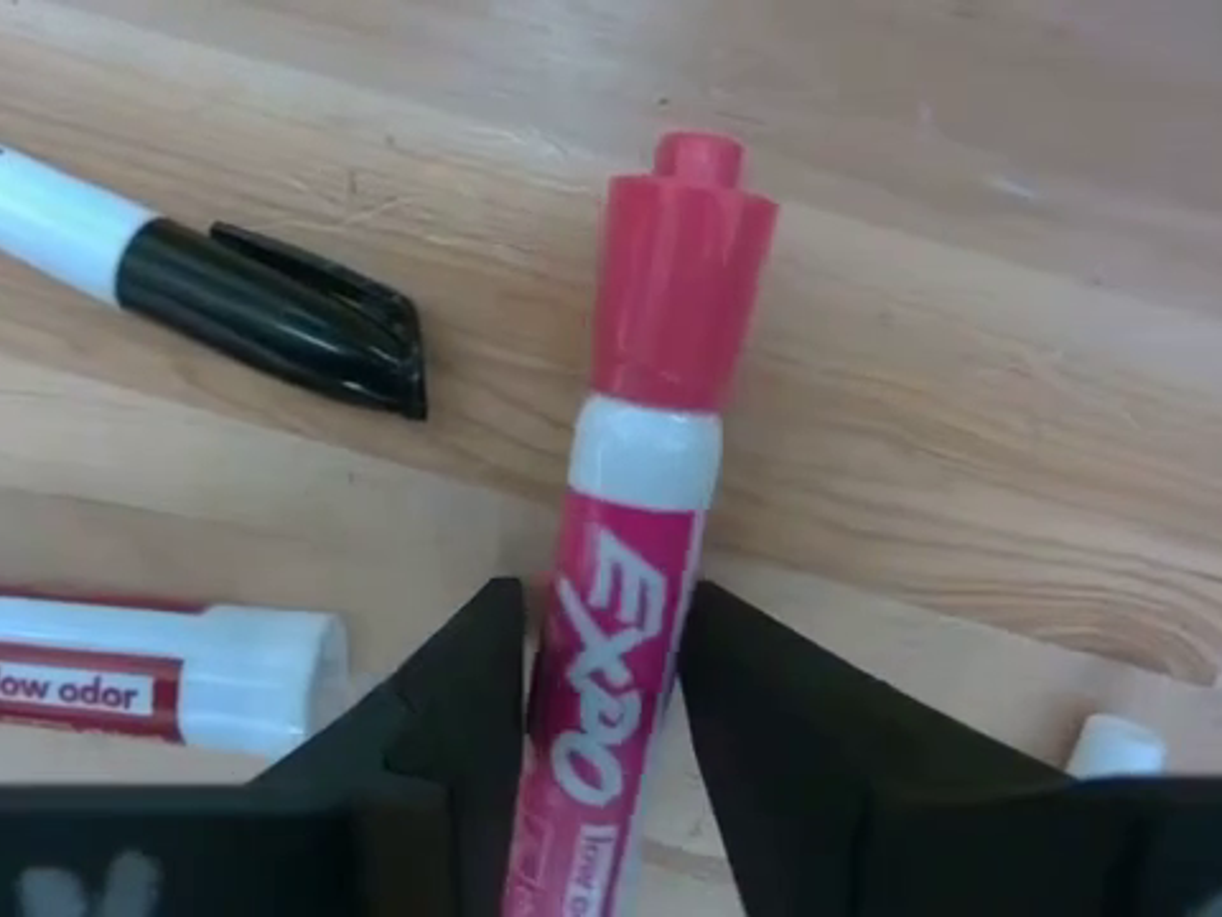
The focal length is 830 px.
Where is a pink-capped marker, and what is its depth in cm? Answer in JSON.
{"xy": [686, 225], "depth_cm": 8.3}
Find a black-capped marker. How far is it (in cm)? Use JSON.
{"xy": [255, 296], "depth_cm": 9.5}
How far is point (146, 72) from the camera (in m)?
0.10
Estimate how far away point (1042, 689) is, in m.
0.11
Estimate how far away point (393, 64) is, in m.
0.10
